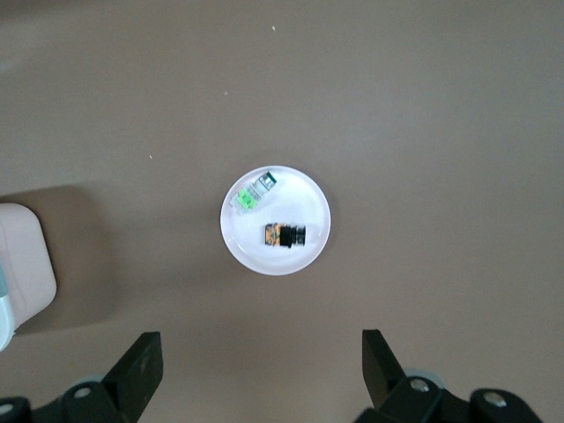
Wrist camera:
Compute the norm of the vector from pixel <244, 226> to pixel <56, 317>. (in mm) Just the number.
396
Checking: how far is pixel <244, 226> from my camera right now, in mm? Just the number.
590
How far is pixel <526, 24> from pixel <487, 103>, in mm? Just the number.
130
Is pixel <487, 103> more than 240 millimeters from where the picture was taken? Yes or no?
Yes
What is the depth value of pixel <404, 275>, in mm? Just the number.
595
Estimate depth: pixel <471, 207>. (in mm) Just the number.
575
